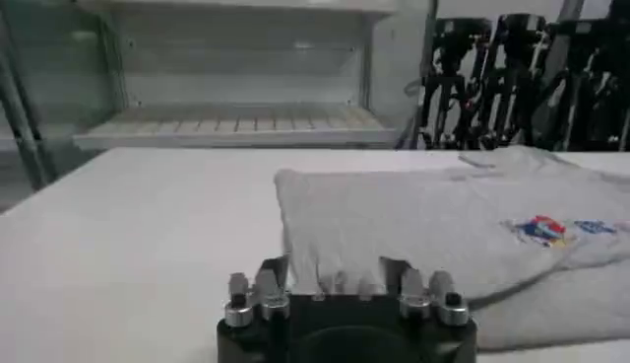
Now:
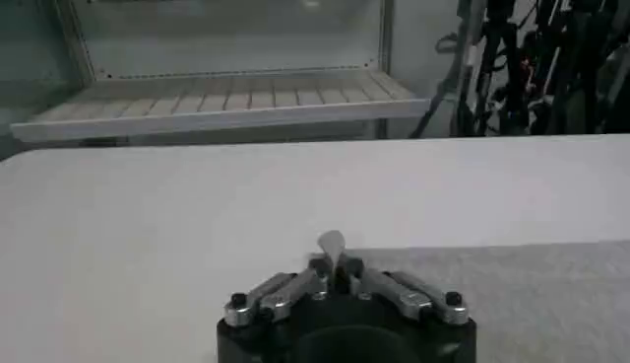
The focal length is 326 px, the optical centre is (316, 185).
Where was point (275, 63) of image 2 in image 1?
[274, 98]
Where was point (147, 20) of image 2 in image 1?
[174, 60]
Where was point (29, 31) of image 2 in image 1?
[88, 66]
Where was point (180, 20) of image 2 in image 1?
[201, 61]
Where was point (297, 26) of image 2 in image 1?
[294, 69]
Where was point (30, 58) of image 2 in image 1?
[86, 87]
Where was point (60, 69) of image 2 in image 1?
[104, 95]
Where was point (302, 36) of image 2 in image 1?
[297, 78]
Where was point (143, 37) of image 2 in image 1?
[169, 73]
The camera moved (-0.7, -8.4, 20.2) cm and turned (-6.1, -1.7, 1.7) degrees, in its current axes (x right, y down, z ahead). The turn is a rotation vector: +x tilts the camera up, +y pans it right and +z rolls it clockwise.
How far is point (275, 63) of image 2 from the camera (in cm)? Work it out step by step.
In image 1: (274, 98)
Lens distortion: small
Without the rotation = (274, 98) rotated by (6.1, 1.7, -1.7) degrees = (279, 61)
Disparity in x = 279 - 275 = 4 px, too small to triangulate
Depth ≈ 103.3 cm
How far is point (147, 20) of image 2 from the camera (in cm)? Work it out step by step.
In image 1: (174, 60)
Lens distortion: small
Without the rotation = (174, 60) rotated by (6.1, 1.7, -1.7) degrees = (175, 25)
Disparity in x = 175 - 147 = 28 px
Pixels from centre = 175 - 316 = -141 px
Depth = (focal length · move right - pixels from centre · move ahead) / disparity = (326 · (-0.7) - (-141) · 20.2) / 28 = (-228.2 - (-2848.2)) / 28 = 2620 / 28 = 93.6 cm
